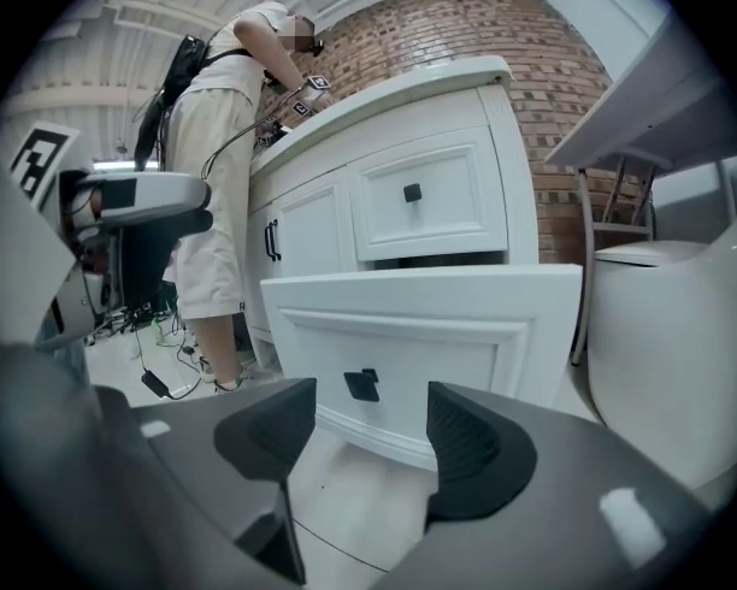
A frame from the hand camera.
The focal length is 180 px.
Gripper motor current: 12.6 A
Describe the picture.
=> A fisheye view past dark gripper jaws shows a white cabinet with its lower drawer pulled out, a person standing at the counter, and a brick wall behind.
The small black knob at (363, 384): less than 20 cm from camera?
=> yes
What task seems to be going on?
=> A drawer in a white cabinet seems to be being opened or closed.
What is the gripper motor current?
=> 12.6 A
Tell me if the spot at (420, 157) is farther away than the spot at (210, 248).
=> no
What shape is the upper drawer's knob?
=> The knob is roughly square.
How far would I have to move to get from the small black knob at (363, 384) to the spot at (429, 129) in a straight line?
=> approx. 41.2 cm
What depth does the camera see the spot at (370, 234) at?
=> approx. 36.1 cm
